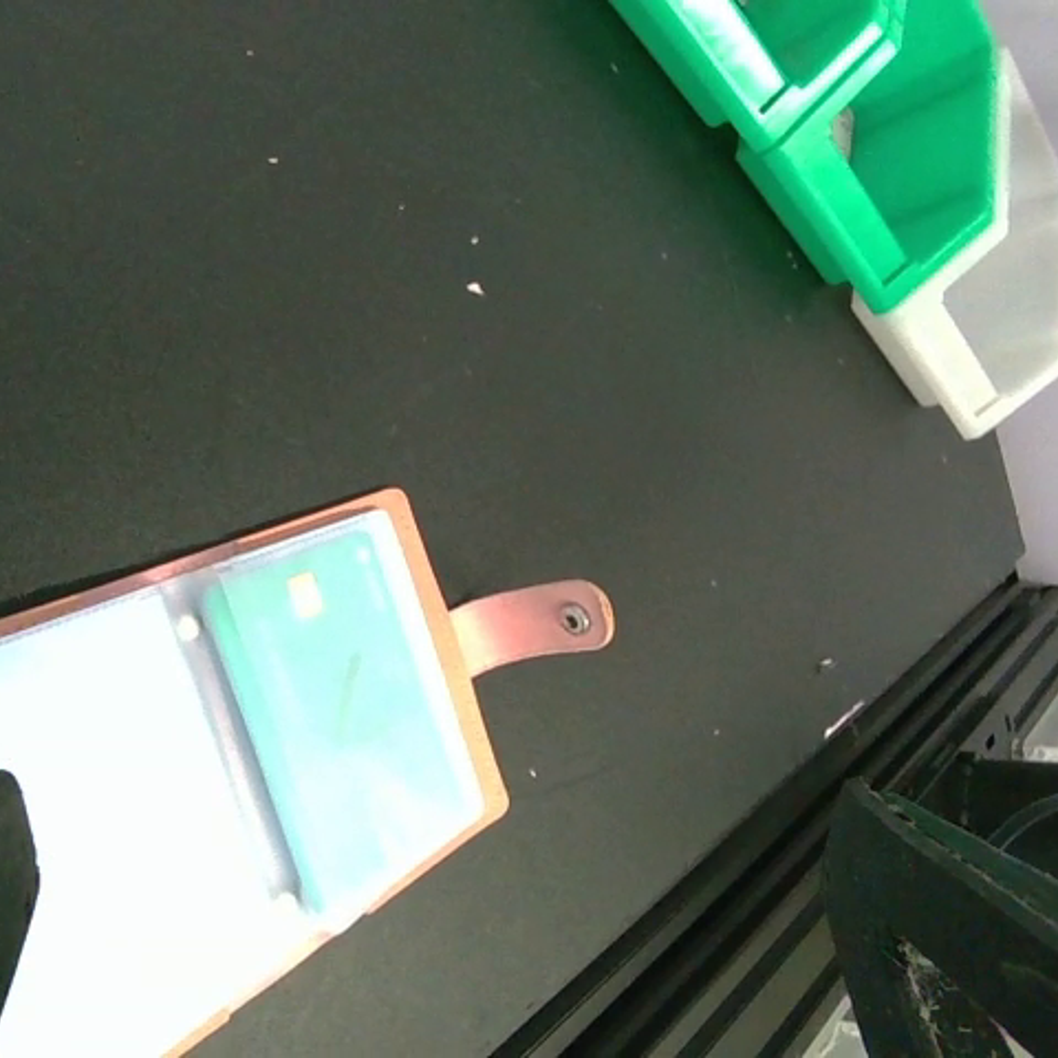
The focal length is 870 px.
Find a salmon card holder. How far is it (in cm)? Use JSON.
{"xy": [239, 732], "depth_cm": 20.6}
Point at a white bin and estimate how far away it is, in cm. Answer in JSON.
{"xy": [979, 340], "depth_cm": 51.5}
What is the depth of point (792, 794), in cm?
37.7
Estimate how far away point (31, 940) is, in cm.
17.6
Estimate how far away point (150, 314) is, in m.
0.216
